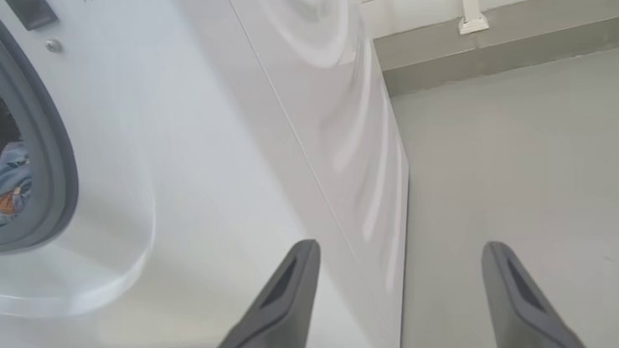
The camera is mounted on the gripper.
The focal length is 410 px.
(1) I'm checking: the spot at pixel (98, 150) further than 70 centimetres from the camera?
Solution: no
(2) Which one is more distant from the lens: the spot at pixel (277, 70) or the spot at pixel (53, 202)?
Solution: spot at pixel (53, 202)
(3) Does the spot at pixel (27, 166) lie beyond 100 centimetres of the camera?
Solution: no
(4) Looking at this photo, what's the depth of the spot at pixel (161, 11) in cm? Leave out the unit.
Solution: 23.5
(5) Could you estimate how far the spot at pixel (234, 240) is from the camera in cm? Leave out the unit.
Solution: 33.3
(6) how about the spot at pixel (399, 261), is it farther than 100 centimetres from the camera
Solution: no
